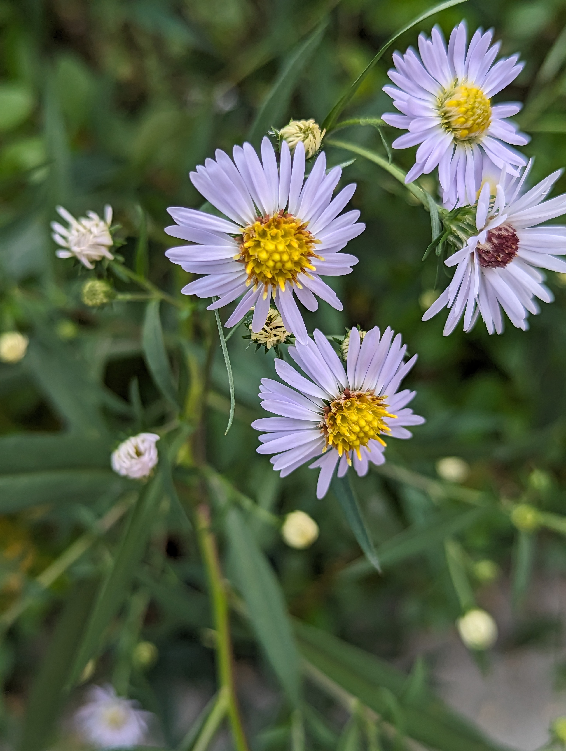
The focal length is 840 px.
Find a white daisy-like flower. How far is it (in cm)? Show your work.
Position in the image: (266, 234)
Endpoints: (183, 293), (340, 174)
Size in pixels = sqrt((340 - 183)^2 + (293 - 174)^2) = 197 px
Actual size ≈ 2.5 cm
Depth = focal length * actual size / size in pixels = 840 * 2.5 / 197 = 10.7 cm
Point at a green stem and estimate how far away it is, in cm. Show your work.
Position in the image: (144, 284)
Endpoints: (110, 263), (184, 308)
Size in pixels = sqrt((184 - 110)^2 + (308 - 263)^2) = 87 px
Actual size ≈ 1.3 cm
Depth = focal length * actual size / size in pixels = 840 * 1.3 / 87 = 12.6 cm
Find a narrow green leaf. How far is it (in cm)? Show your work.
Position in the image: (120, 573)
Endpoints: (71, 684), (159, 475)
Size in pixels = sqrt((159 - 71)^2 + (684 - 475)^2) = 227 px
Actual size ≈ 3.6 cm
Depth = focal length * actual size / size in pixels = 840 * 3.6 / 227 = 13.3 cm
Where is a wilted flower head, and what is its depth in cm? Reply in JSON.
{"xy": [84, 236], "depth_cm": 12.2}
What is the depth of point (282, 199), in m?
0.11
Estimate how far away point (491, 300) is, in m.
0.11
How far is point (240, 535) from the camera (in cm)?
15.8
